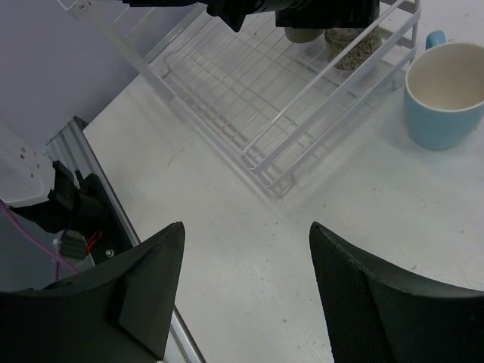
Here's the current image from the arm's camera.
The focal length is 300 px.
> Would a 10 cm advance of the TCP along its approach vector fall short of the light blue cup? Write 1 for yes and 0 for no.
1
> For alignment with the rack near column 265, row 96, is a left correction of the hand required? Write 1 for yes and 0 for no.
0
> how much further does the gripper need to advance to be level with the rack near column 265, row 96
(Unit: cm)
35.5 cm
> Which way should I jog the tool to line it up with the light blue cup, left or right?
Right
